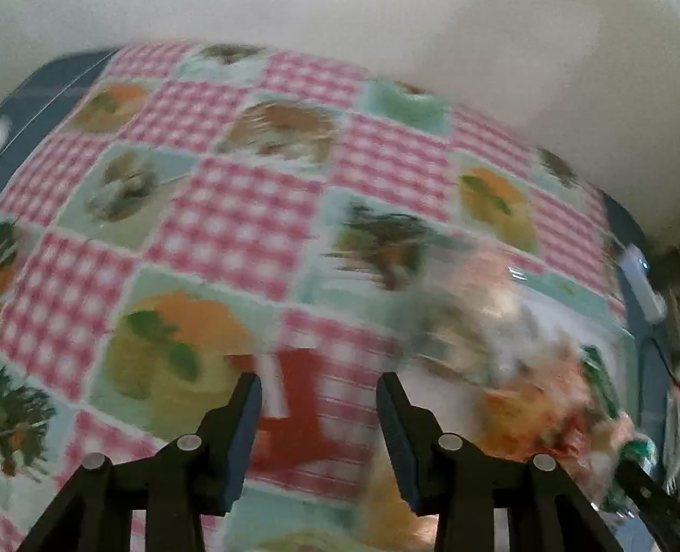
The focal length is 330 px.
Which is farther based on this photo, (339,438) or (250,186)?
(250,186)

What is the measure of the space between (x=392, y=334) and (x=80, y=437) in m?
0.24

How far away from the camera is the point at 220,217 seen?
25.8 cm

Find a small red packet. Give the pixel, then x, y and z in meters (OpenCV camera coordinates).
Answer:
[297,411], at (-0.027, 0.089, 0.201)

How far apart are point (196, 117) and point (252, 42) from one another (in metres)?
0.20

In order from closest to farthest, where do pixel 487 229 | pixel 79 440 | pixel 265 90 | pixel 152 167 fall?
pixel 79 440 → pixel 152 167 → pixel 487 229 → pixel 265 90

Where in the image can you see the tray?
[606, 336]

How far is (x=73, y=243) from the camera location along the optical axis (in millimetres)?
218

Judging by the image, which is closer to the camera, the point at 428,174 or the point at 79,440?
the point at 79,440

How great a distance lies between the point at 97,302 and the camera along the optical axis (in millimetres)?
202

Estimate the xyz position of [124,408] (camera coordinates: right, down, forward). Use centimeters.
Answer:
(-14.6, 8.9, 17.4)

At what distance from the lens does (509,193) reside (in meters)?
0.35

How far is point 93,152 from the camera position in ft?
0.88

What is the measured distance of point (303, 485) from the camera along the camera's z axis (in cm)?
17.8

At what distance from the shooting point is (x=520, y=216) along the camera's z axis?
33.7cm

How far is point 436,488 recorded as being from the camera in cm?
6.4

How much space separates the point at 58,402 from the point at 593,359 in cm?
43.6

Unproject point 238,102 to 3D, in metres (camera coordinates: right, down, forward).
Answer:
(-0.113, -0.203, 0.330)

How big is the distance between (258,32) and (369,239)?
375 mm
